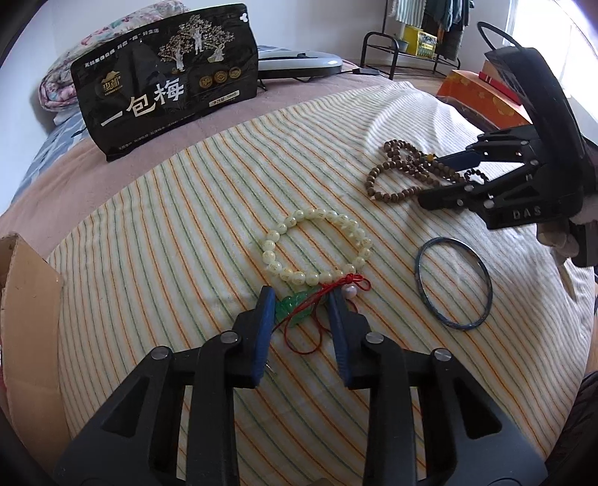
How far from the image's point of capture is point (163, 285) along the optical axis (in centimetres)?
12.2

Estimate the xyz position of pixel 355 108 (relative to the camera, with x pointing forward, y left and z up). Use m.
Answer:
(0.260, -0.074, 0.165)

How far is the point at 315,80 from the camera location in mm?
335

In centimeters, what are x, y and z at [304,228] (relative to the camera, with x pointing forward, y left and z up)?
(14.9, -0.3, 0.5)

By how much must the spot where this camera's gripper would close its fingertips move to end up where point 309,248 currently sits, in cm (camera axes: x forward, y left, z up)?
(1.0, -0.7, 2.8)

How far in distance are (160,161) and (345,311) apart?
0.722ft

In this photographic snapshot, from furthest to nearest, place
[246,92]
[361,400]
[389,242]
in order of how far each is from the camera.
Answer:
[246,92] > [389,242] > [361,400]

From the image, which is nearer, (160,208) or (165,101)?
(160,208)

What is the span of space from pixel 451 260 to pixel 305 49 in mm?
1929

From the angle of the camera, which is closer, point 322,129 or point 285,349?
point 285,349

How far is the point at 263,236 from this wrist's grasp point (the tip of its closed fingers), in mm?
44

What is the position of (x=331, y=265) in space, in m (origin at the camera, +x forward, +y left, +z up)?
(0.134, -0.019, -0.017)

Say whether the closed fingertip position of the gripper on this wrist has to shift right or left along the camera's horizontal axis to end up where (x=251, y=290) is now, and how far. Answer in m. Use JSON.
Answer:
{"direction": "left", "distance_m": 0.026}

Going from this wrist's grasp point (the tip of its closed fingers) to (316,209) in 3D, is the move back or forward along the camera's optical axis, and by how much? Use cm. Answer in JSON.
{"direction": "forward", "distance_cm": 2.6}

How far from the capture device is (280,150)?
0.643ft

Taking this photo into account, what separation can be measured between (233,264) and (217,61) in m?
0.260

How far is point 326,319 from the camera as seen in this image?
0.381ft

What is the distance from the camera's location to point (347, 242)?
0.472ft

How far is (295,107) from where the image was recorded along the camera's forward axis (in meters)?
0.248

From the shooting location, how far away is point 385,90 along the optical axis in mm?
316

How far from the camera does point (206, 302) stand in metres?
0.118

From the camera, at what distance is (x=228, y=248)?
139 mm

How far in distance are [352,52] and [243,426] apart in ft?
7.830

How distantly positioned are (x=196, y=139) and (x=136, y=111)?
0.094 meters

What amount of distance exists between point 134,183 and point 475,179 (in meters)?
0.349

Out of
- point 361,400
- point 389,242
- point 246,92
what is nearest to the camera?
point 361,400

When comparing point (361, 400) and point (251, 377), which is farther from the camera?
point (361, 400)
